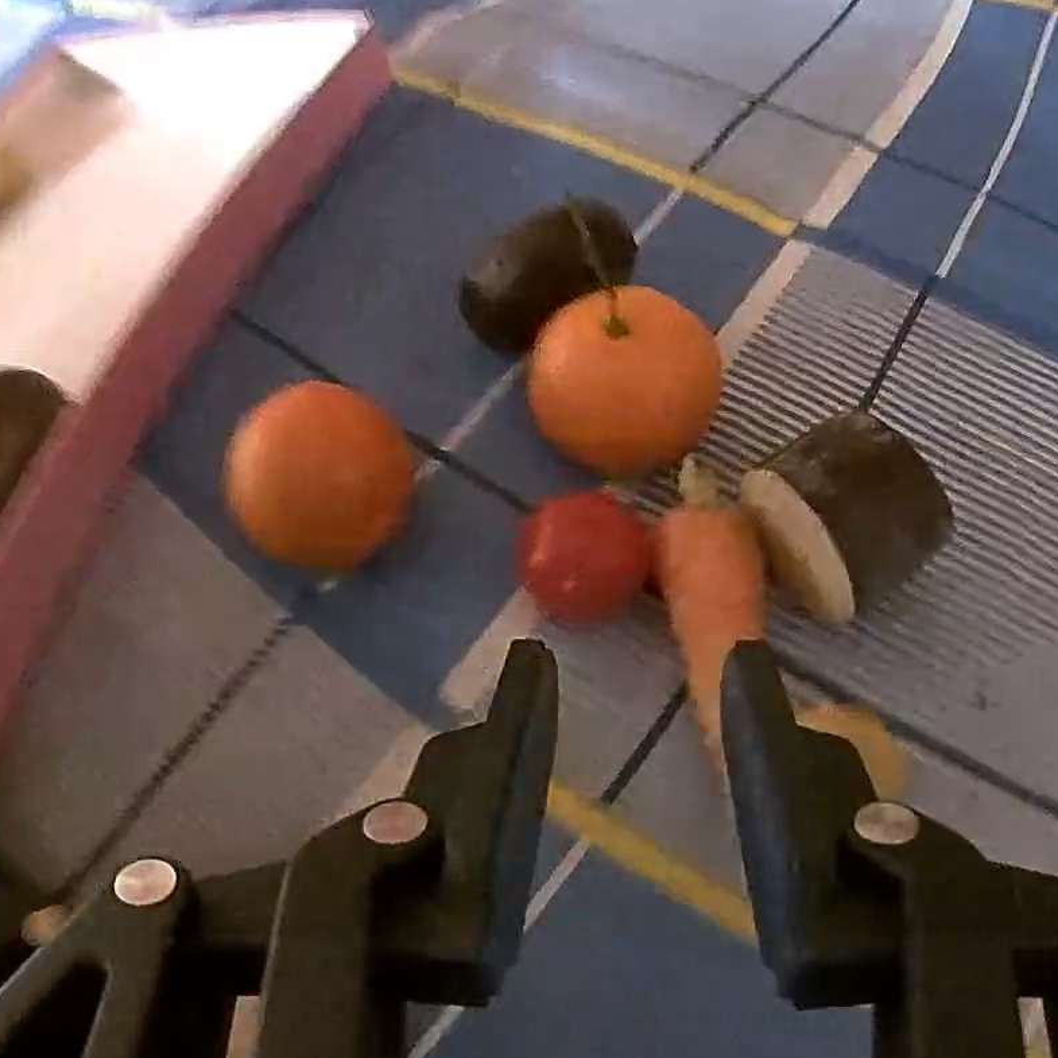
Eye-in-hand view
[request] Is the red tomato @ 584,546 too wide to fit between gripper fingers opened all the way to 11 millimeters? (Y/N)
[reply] Y
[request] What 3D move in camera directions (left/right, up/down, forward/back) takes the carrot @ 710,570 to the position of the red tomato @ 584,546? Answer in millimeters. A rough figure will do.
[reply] left by 23 millimeters, up by 4 millimeters, forward by 3 millimeters
